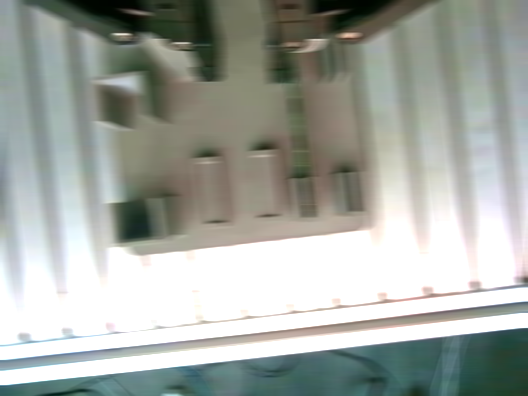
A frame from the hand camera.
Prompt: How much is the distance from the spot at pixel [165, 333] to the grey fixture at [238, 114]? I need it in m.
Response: 0.200 m

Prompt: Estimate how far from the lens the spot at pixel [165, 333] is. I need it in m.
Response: 0.285 m

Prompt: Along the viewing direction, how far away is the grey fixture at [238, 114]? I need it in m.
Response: 0.272 m

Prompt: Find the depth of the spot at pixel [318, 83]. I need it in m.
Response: 0.270 m

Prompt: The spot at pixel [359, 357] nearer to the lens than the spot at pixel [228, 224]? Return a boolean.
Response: false

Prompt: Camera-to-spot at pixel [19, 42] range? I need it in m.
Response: 0.282 m

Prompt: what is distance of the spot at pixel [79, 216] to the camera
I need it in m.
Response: 0.285 m

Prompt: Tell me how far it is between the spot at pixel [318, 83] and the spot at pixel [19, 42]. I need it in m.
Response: 0.262 m

